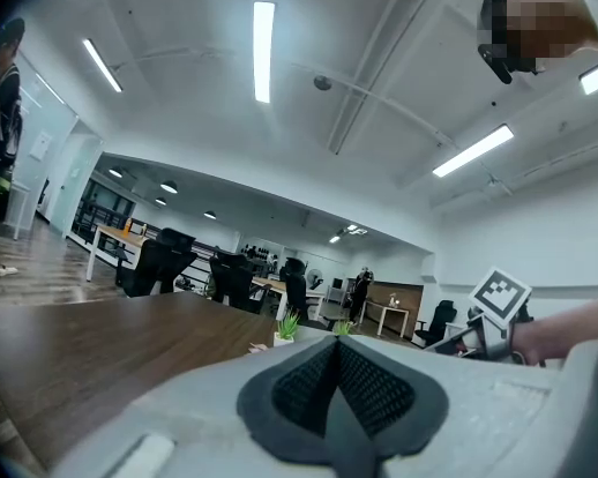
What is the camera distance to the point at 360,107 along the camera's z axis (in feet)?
6.519

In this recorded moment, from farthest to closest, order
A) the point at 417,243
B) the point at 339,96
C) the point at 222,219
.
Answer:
1. the point at 222,219
2. the point at 417,243
3. the point at 339,96

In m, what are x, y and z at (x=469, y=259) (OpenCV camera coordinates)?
(2.989, 0.336, 2.167)

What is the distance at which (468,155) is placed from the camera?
1338 millimetres

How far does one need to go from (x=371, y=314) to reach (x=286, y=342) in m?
5.587

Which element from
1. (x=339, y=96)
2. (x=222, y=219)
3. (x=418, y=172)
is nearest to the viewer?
(x=339, y=96)

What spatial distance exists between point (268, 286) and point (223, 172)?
2133 mm

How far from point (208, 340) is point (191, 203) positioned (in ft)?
17.843

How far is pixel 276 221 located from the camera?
472.9 centimetres

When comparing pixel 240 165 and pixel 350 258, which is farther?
pixel 350 258

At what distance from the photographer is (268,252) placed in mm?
4871

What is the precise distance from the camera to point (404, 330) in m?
3.447

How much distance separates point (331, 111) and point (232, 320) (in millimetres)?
2993

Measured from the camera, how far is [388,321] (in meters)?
4.185

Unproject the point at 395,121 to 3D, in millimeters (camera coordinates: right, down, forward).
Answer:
(1343, -1767, 2032)

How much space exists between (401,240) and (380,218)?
62.0cm

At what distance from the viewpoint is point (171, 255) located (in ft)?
4.397

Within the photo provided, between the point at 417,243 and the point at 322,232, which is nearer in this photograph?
the point at 417,243

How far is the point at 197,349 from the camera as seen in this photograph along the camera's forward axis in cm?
34.9

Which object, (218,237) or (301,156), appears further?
(218,237)

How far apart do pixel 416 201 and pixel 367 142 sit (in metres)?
1.614

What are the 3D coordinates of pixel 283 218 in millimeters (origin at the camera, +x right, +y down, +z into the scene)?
(-428, -549, 4744)

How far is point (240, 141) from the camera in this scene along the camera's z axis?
299.9 cm
